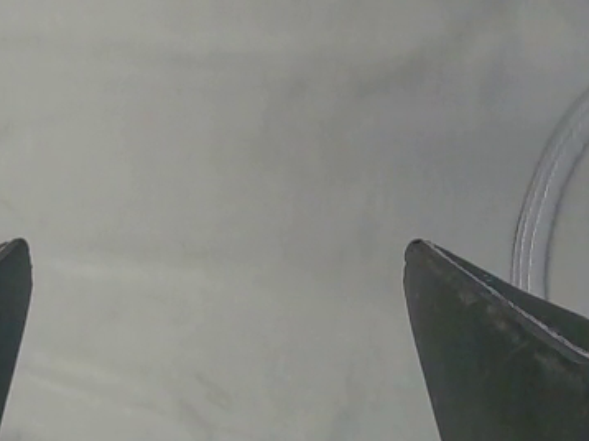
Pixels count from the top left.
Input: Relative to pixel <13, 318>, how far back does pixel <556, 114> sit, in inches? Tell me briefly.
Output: Relative to the camera, pixel <556, 114> is deeper than pixel <13, 318> by 4.2 inches.
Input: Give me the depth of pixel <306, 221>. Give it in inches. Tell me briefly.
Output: The range from the camera to pixel <306, 221> is 11.0 inches.
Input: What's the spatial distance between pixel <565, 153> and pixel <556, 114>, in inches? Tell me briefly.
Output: The vector from pixel <565, 153> to pixel <556, 114> has a length of 0.6 inches.
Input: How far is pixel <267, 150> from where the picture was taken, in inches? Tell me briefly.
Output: From the lens, pixel <267, 150> is about 10.7 inches away.
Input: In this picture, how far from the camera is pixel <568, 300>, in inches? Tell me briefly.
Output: The camera sees pixel <568, 300> at a depth of 10.3 inches.
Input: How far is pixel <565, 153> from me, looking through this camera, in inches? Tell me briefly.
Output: The camera sees pixel <565, 153> at a depth of 9.5 inches.
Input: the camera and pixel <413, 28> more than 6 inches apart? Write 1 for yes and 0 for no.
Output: 1
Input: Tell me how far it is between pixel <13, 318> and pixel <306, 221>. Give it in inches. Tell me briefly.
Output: Measured point to point, pixel <13, 318> and pixel <306, 221> are 6.4 inches apart.
